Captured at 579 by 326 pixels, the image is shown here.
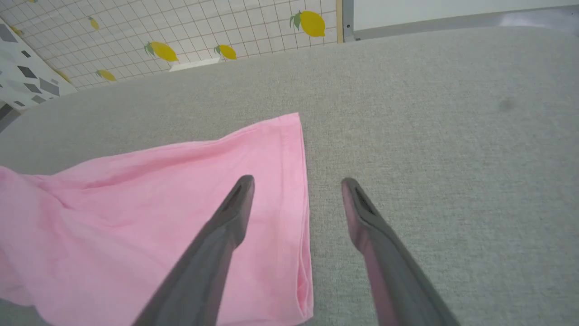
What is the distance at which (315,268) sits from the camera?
155 mm

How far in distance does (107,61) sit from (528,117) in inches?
50.82

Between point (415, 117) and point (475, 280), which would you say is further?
point (415, 117)

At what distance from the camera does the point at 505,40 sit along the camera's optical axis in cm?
27.6

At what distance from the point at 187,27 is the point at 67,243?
853 mm

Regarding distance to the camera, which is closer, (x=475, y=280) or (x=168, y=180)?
(x=475, y=280)

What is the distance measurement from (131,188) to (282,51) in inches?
30.98

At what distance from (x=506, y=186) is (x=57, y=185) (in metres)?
0.41

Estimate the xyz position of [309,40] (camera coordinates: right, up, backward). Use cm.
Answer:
(7.3, 43.7, -80.3)

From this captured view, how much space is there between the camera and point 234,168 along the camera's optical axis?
20.2cm

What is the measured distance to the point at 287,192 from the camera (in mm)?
182

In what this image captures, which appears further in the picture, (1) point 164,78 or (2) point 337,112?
(1) point 164,78

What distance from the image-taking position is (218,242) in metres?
0.07

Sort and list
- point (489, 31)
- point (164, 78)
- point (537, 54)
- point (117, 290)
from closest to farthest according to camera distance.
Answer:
point (117, 290), point (537, 54), point (489, 31), point (164, 78)

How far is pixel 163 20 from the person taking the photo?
0.78 metres

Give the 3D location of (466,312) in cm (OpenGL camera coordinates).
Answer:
(10.3, -8.8, -12.5)

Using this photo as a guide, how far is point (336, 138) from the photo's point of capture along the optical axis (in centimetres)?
21.4

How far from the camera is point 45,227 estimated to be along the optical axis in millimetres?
187

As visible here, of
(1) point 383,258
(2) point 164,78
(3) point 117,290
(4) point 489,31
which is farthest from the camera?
(2) point 164,78

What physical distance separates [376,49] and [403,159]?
0.20 metres

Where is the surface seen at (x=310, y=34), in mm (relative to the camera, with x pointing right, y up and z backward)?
(76, 453, -790)

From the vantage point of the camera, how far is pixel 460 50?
0.27 meters

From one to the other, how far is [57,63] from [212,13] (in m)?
0.79
